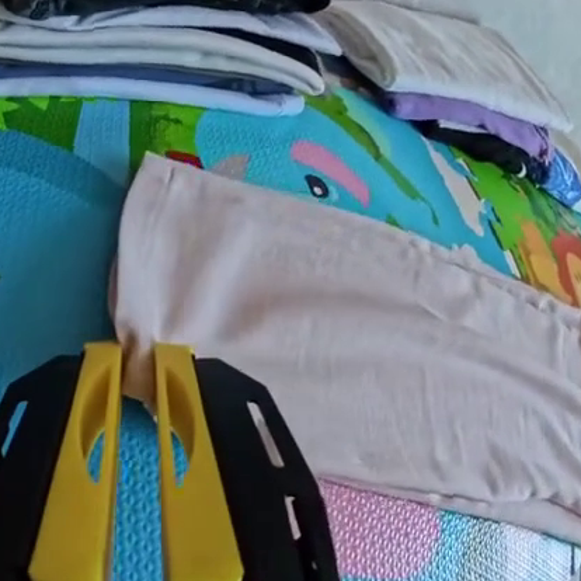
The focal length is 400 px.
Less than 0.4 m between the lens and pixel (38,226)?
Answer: Yes
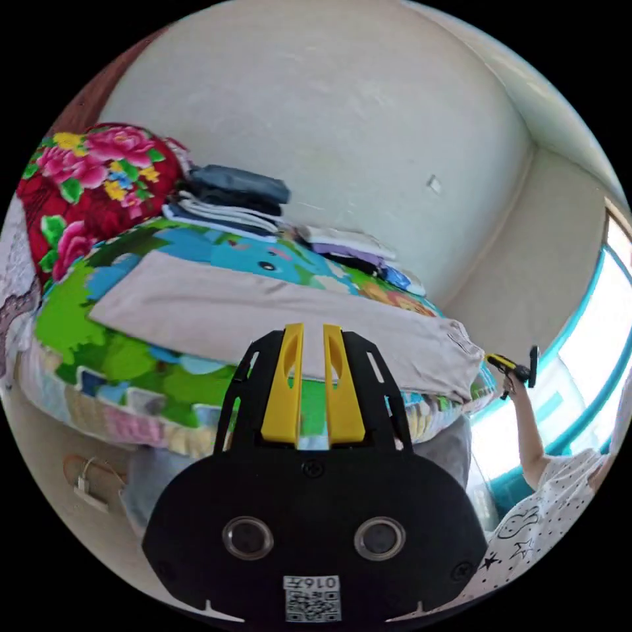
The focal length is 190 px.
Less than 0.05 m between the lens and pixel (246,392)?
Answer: No
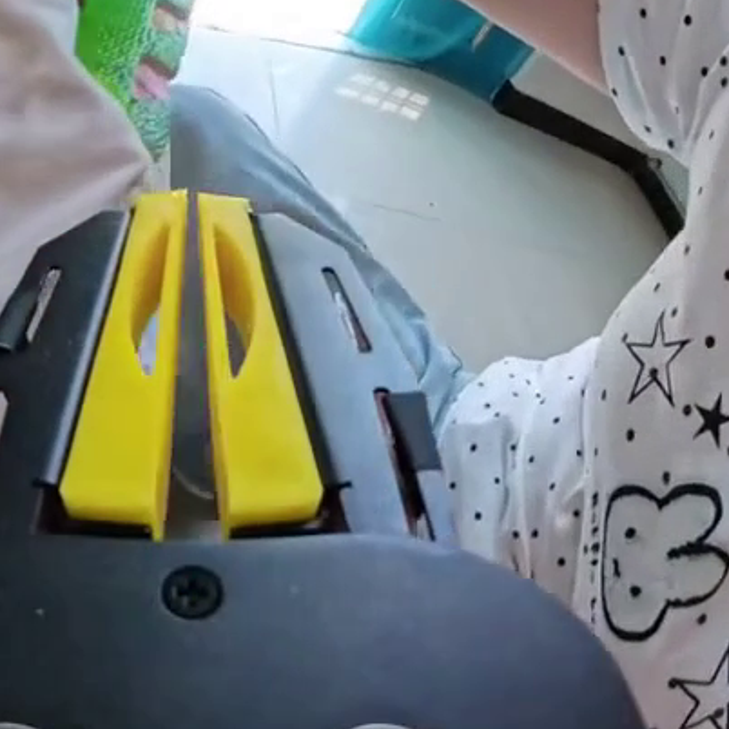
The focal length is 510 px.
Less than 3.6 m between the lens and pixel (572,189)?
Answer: Yes
